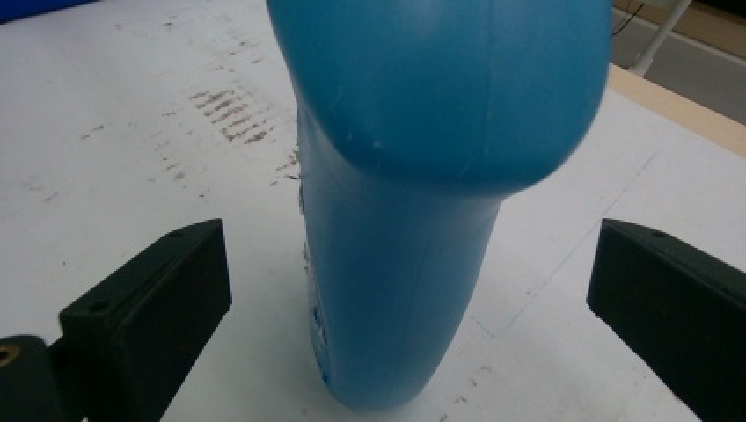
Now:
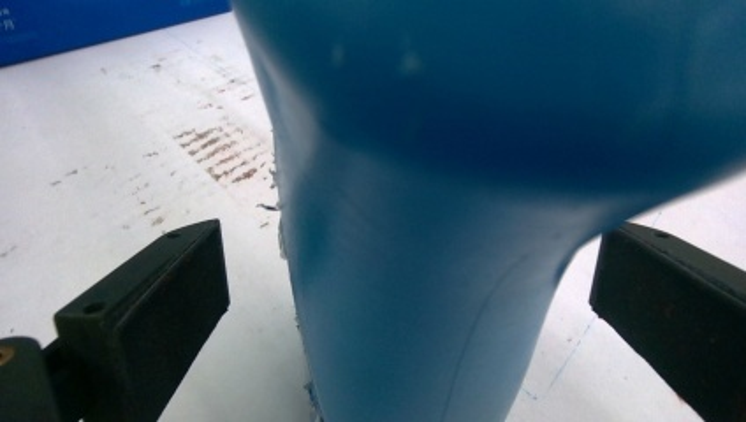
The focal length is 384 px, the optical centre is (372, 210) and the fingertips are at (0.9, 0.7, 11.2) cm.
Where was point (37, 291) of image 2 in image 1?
[80, 231]
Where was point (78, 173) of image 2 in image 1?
[104, 128]
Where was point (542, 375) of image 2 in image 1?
[499, 318]
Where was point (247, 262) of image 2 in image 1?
[259, 215]
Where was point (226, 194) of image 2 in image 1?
[239, 154]
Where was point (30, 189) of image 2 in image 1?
[62, 142]
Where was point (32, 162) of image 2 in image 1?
[61, 116]
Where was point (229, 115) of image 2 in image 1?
[240, 78]
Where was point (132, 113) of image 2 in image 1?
[149, 72]
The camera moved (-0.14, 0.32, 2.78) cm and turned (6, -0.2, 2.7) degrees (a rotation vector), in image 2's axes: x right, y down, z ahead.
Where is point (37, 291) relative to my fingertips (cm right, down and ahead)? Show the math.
Match in image 1: (80, 231)
Lens distortion: small
Without the rotation = (80, 231) rotated by (-6, 0.2, -2.7) degrees = (81, 286)
Shift in x = 81 − 37 = 44 px
Pixels from centre = 81 − 372 = -291 px
Depth = (focal length × move right − pixels from centre × move ahead) / shift = (384 × (-0.14) − (-291) × 2.78) / 44 = (-53.76 − (-808.98)) / 44 = 755.22 / 44 = 17.2 cm
Right of the camera ≈ -15.2 cm
Down from the camera ≈ 3.7 cm
Offset = (right, down, depth) − fingertips = (-15.2, 3.7, 17.2) − (0.9, 0.7, 11.2) = (-16.1, 3.0, 6.0) cm
Is that point where the fingertips would close? no
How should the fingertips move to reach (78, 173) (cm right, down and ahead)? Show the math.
Match in image 1: (104, 128)
Lens distortion: small
Without the rotation = (104, 128) rotated by (-6, 0.2, -2.7) degrees = (107, 182)
Shift in x = 107 − 78 = 29 px
Pixels from centre = 107 − 372 = -265 px
Depth = (focal length × move right − pixels from centre × move ahead) / shift = (384 × (-0.14) − (-265) × 2.78) / 29 = (-53.76 − (-736.7)) / 29 = 682.94 / 29 = 23.5 cm
Right of the camera ≈ -18.2 cm
Down from the camera ≈ -2.3 cm
Offset = (right, down, depth) − fingertips = (-18.2, -2.3, 23.5) − (0.9, 0.7, 11.2) = (-19.1, -3.0, 12.3) cm
Is that point where the fingertips would close? no
